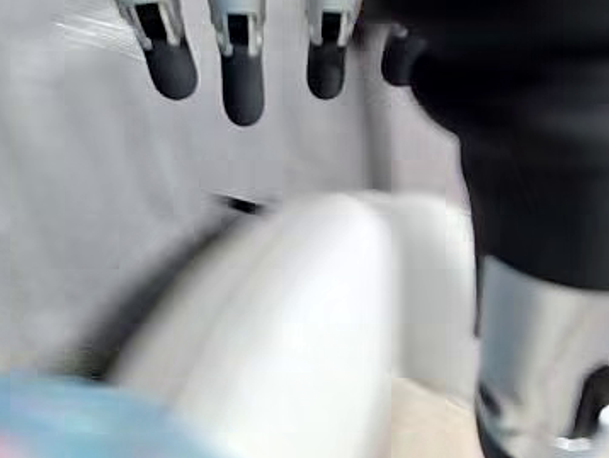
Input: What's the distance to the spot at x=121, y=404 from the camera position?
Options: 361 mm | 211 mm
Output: 211 mm
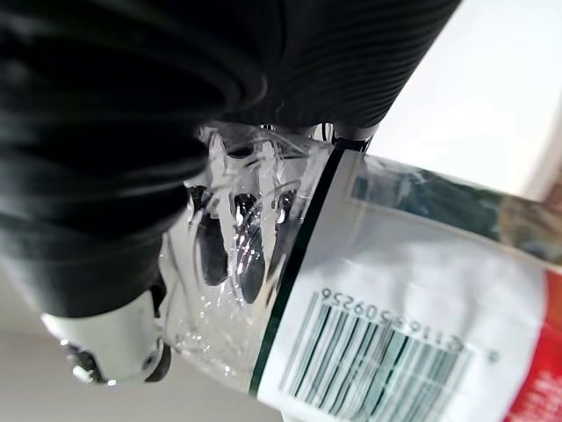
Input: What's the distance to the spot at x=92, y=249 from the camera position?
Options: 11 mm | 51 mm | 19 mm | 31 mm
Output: 51 mm
